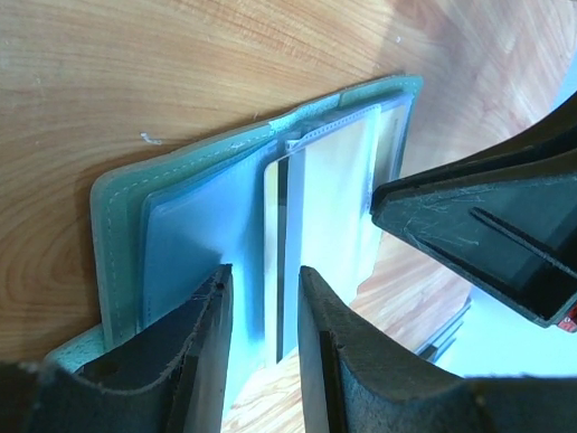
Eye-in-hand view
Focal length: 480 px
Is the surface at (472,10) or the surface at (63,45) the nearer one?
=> the surface at (63,45)
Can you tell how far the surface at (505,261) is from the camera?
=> 19.7 cm
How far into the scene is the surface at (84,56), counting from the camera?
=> 9.0 cm
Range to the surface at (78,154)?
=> 9.7 cm
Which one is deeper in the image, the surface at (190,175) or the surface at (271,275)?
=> the surface at (271,275)
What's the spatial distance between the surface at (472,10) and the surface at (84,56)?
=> 22.6 cm
